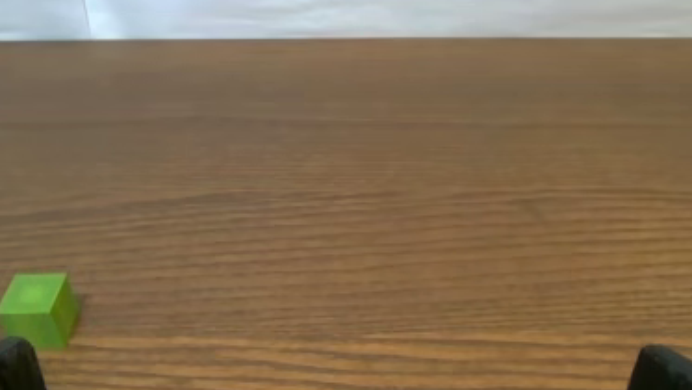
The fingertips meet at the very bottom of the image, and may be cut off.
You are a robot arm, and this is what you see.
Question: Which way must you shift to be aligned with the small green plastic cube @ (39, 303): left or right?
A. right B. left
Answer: B

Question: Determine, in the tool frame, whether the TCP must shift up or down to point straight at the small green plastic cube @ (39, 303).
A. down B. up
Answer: A

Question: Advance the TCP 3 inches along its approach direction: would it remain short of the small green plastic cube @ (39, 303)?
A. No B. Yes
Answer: B

